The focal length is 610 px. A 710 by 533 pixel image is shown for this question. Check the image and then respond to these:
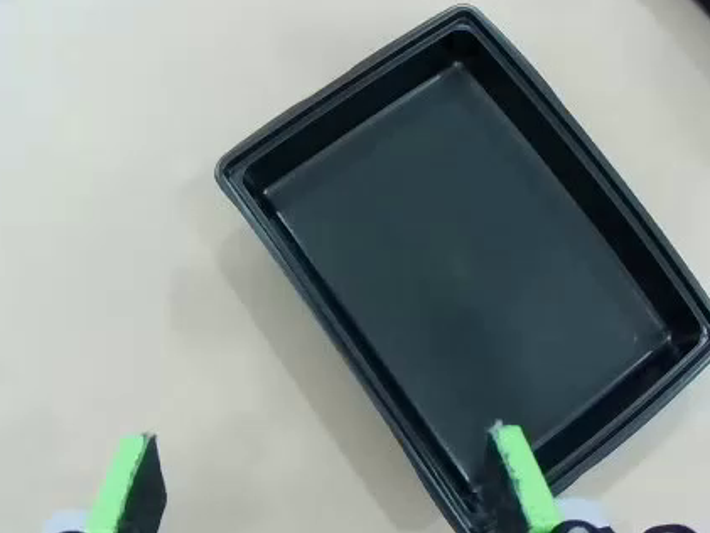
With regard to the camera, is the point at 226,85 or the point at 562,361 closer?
the point at 562,361

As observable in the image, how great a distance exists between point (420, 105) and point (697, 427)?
0.200 metres

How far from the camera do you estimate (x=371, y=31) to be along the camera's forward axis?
0.286 meters

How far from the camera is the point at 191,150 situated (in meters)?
0.282

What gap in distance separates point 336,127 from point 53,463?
0.692ft

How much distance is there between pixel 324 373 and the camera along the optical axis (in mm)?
261

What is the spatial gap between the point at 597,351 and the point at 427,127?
0.128m

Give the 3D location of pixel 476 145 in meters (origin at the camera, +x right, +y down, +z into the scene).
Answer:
(0.056, -0.055, 0.271)

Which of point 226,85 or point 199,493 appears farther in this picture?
point 226,85

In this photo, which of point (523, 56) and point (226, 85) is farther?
point (226, 85)

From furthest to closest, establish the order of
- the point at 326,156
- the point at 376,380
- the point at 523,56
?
1. the point at 326,156
2. the point at 523,56
3. the point at 376,380

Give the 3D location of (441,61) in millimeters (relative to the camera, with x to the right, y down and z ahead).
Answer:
(41, -96, 271)

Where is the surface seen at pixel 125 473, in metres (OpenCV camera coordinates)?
(-0.050, 0.045, 0.121)

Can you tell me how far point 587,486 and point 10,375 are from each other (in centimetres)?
28.1

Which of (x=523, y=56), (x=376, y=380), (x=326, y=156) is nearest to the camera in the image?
(x=376, y=380)

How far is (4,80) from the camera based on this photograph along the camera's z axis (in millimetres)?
298

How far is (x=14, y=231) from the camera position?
0.281 meters

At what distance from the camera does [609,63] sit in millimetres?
276

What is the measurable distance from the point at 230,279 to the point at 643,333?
18.9 cm

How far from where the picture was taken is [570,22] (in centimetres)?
28.1

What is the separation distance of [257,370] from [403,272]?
0.077 m

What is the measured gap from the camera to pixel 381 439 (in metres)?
0.255

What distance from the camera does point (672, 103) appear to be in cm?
27.1
